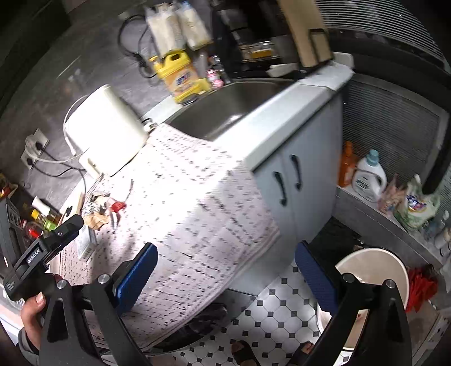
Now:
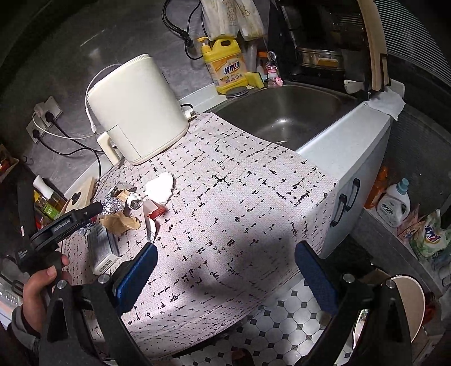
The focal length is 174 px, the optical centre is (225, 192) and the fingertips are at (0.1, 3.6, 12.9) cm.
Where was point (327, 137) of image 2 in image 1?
[248, 121]
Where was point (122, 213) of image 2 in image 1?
[97, 213]
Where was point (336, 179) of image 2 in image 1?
[242, 157]
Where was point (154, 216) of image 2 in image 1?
[116, 210]
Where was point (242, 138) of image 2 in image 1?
[180, 140]
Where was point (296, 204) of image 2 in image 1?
[202, 183]
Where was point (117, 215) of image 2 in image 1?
[94, 214]
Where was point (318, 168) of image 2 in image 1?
[227, 151]
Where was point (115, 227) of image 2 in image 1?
[94, 224]
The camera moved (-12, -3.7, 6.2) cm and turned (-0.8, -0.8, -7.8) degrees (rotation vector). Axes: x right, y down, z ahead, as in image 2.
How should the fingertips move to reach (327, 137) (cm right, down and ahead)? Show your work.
Match in image 1: (248, 121)
Lens distortion: too large to triangulate
Depth by eye ≈ 26.5 cm
Right of the camera ≈ 18.7 cm
Down from the camera ≈ -10.1 cm
From the fingertips = (right, down, depth) - fingertips = (18.7, -10.1, 26.5) - (0.1, 3.6, 12.9) = (18.6, -13.7, 13.6) cm
Would closing now pinch that exact spot? no
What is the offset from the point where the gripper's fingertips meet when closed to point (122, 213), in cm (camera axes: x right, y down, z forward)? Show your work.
Match in image 1: (97, 213)
Lens distortion: too large to triangulate
Depth by eye ≈ 28.5 cm
Right of the camera ≈ -19.5 cm
Down from the camera ≈ 4.0 cm
From the fingertips = (right, down, depth) - fingertips = (-19.5, 4.0, 28.5) - (0.1, 3.6, 12.9) = (-19.6, 0.4, 15.6) cm
Would closing now pinch that exact spot? no
